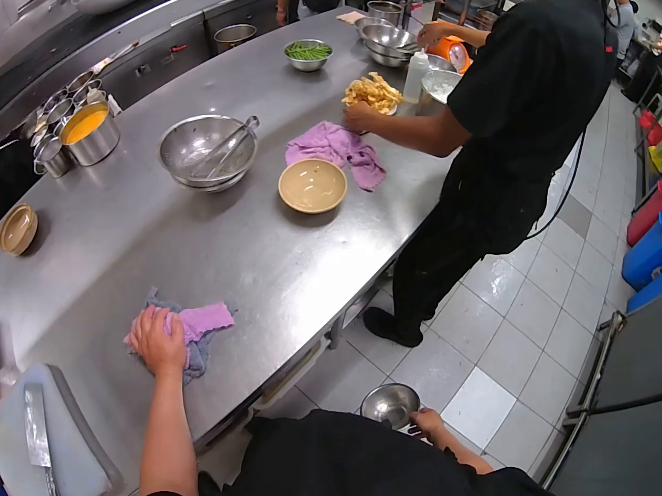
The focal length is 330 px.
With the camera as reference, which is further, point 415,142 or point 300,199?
point 300,199

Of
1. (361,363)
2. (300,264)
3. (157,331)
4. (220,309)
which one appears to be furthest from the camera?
(361,363)

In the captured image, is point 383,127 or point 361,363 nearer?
point 383,127

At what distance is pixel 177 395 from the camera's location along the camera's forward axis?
474mm

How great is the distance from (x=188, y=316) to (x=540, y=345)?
1.780 metres

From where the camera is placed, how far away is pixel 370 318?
1.468 metres

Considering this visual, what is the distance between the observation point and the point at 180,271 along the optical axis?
0.647 m

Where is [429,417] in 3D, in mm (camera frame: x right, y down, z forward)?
(233, 405, 667)

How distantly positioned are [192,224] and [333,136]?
423mm

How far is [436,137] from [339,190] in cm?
24.8

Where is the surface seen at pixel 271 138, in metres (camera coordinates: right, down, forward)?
(-0.160, -0.292, 0.824)

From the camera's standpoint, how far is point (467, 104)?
0.421 meters

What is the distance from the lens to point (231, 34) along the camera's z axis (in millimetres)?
1791

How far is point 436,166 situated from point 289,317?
526 mm

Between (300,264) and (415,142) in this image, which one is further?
(300,264)

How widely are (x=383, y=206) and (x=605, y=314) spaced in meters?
1.994

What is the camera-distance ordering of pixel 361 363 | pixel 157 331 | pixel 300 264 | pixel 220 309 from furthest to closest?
pixel 361 363 → pixel 300 264 → pixel 220 309 → pixel 157 331

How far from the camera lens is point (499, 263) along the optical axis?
5.710 ft

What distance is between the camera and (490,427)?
50.29 inches

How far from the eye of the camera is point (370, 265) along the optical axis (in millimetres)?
670

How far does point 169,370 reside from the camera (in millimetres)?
486

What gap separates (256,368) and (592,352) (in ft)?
6.709

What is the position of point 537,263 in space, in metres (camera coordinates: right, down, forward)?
(1.291, 0.112, 1.729)
